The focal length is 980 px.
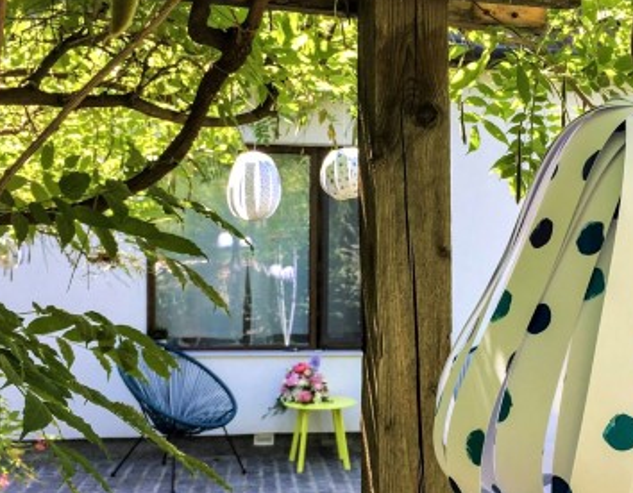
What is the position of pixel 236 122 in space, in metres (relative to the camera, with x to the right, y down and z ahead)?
(-0.17, -0.27, 2.16)

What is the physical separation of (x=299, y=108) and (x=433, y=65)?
171cm

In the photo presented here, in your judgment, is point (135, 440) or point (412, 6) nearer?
point (412, 6)

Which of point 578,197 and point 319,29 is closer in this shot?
point 578,197

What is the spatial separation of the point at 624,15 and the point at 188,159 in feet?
4.15

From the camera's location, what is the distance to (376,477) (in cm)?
139

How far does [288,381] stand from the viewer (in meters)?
8.06

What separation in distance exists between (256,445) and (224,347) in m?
0.89

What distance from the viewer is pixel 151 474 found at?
750 cm

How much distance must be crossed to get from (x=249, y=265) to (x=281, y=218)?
490mm

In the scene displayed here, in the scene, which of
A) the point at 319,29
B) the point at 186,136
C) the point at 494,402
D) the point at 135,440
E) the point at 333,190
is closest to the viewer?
the point at 494,402

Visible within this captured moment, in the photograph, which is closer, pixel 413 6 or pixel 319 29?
pixel 413 6

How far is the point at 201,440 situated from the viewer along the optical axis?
829cm

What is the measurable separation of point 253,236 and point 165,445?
24.4 ft

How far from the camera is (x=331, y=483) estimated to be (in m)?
7.16

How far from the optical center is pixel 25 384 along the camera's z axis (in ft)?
3.37

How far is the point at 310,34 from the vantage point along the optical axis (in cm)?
235

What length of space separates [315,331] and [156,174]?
22.5ft

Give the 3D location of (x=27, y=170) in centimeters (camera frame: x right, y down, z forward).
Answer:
(-84, -22, 296)

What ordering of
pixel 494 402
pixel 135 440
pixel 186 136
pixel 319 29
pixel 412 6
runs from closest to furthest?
pixel 494 402
pixel 412 6
pixel 186 136
pixel 319 29
pixel 135 440

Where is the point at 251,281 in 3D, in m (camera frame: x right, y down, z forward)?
(-0.56, 0.30, 8.59)

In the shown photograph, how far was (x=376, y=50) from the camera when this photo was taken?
1377 millimetres

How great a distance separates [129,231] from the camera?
1.21m
